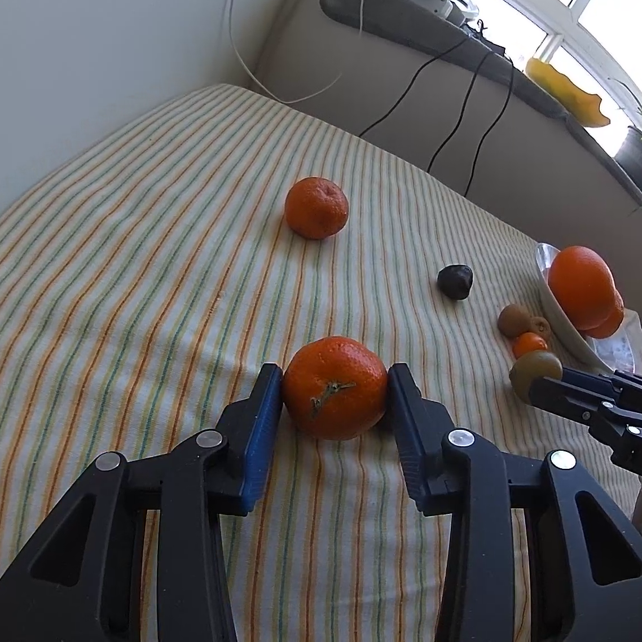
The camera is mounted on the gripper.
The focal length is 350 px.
Which way should the camera pan to bring the striped cloth @ (127, 302) to the middle of the frame: left or right?
=> Left
After a top-bottom mirror of this image, would the part of the striped cloth @ (127, 302) sit in the right or left half?
=> Left
